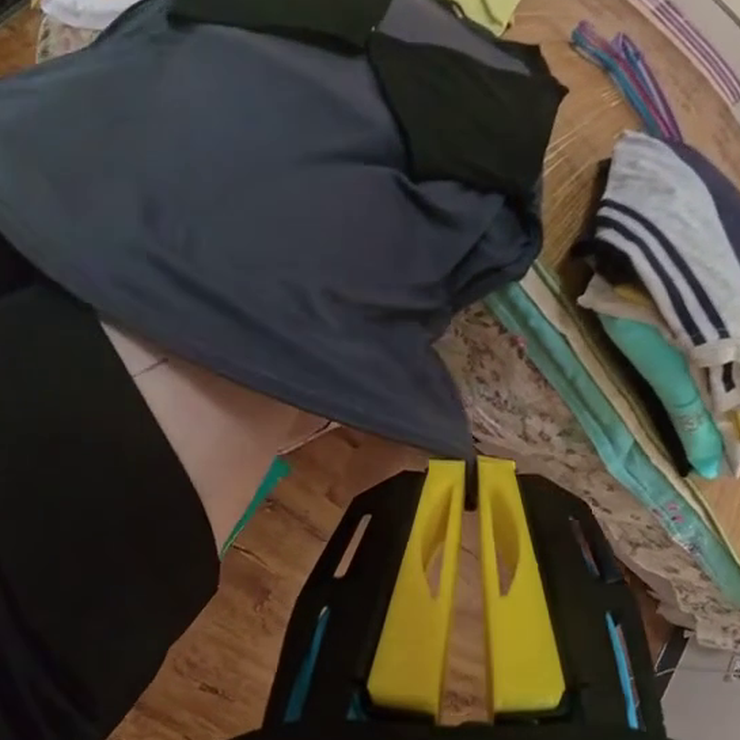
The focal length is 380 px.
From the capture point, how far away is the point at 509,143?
39.0 cm

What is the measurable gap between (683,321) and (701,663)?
1546 mm

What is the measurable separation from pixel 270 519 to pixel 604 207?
82.1cm

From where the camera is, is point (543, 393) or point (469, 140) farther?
point (543, 393)

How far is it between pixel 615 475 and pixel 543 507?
1.574ft

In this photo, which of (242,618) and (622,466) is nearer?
(622,466)

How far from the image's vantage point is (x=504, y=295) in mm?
396

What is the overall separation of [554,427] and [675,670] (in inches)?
56.35

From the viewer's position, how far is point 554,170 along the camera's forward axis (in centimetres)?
43.8

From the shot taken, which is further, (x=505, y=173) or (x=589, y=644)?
(x=505, y=173)

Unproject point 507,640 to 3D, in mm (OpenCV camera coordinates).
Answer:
(23, 48, 53)

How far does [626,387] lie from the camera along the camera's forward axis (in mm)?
404

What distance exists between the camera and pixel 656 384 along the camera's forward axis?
1.162 feet

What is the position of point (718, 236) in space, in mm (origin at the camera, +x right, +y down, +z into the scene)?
(319, -155, 262)

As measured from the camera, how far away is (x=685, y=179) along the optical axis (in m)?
0.30

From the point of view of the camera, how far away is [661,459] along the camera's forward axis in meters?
0.41

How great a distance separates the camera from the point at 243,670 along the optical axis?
2.306 ft

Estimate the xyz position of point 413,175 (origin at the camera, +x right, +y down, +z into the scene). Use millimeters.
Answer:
(32, -180, 336)

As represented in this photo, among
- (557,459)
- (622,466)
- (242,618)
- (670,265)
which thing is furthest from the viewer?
(242,618)

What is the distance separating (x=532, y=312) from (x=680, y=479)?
342 mm

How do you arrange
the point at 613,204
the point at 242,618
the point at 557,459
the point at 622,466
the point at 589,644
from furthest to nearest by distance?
1. the point at 242,618
2. the point at 557,459
3. the point at 622,466
4. the point at 613,204
5. the point at 589,644

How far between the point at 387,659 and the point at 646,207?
407 mm

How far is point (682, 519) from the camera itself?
0.43 metres
